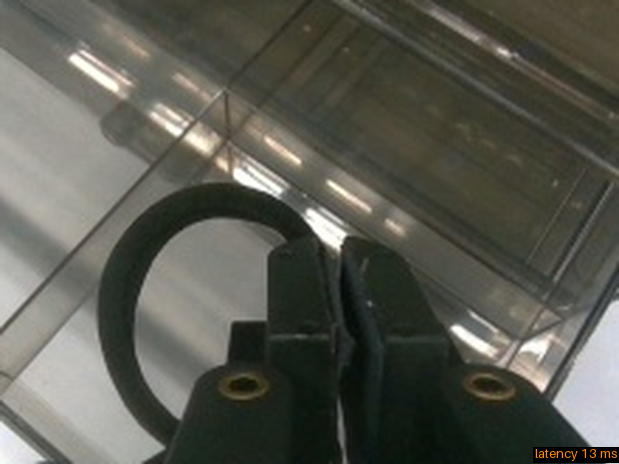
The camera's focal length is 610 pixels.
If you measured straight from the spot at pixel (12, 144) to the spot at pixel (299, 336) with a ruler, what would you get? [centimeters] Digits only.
16.4

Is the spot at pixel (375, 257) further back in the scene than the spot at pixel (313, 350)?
yes

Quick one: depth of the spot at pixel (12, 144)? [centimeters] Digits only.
20.1

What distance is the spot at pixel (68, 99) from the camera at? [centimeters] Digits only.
21.1

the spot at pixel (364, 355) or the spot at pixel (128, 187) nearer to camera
spot at pixel (364, 355)

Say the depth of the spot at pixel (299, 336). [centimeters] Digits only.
7.8

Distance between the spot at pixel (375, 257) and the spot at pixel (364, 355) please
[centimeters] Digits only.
2.7

